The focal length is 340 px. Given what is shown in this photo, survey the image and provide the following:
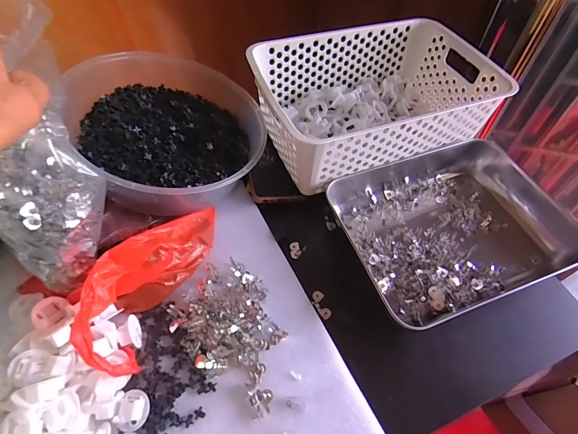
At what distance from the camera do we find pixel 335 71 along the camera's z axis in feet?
1.738

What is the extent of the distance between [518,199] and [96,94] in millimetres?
560

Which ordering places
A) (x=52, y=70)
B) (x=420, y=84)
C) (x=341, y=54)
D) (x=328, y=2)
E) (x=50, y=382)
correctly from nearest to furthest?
1. (x=50, y=382)
2. (x=52, y=70)
3. (x=341, y=54)
4. (x=420, y=84)
5. (x=328, y=2)

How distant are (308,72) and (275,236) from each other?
0.870 ft

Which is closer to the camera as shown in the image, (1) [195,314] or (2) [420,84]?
(1) [195,314]

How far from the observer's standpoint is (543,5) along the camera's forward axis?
54.1 cm

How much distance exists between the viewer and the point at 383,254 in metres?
0.399

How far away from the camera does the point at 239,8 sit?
1300mm

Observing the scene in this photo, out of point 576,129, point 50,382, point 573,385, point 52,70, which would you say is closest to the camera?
point 50,382

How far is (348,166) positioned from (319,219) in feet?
0.258

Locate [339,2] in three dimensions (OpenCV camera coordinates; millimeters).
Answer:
(162, -689, 1080)

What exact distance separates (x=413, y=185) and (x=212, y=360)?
34.0 centimetres

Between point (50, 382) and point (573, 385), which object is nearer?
point (50, 382)

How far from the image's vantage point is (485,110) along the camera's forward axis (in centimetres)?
42.5

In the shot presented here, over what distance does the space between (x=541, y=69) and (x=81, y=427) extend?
0.844 meters

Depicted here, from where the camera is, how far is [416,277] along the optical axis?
15.04 inches

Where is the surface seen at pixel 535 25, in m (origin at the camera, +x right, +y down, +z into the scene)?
(0.417, -0.323, 0.568)

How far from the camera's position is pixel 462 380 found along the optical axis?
0.334m

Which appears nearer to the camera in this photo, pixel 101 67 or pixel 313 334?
pixel 313 334

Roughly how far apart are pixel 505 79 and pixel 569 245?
0.725ft

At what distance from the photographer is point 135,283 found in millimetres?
343

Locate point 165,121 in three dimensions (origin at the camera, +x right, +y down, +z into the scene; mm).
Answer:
(-159, -124, 435)

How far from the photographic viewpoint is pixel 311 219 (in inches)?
17.37
